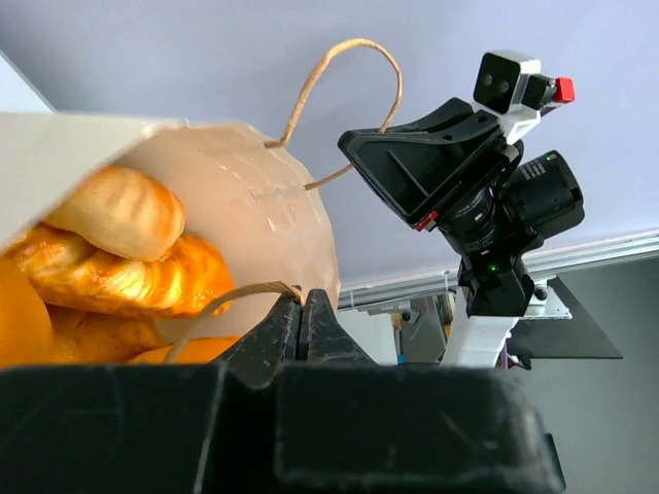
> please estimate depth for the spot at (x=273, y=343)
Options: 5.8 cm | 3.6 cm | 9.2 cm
9.2 cm
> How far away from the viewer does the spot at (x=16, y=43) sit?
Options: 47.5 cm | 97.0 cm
47.5 cm
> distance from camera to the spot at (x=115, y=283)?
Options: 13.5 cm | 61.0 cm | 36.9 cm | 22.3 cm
22.3 cm
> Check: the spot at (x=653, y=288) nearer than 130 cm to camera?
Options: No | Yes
No
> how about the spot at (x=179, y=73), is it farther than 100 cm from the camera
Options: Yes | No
No
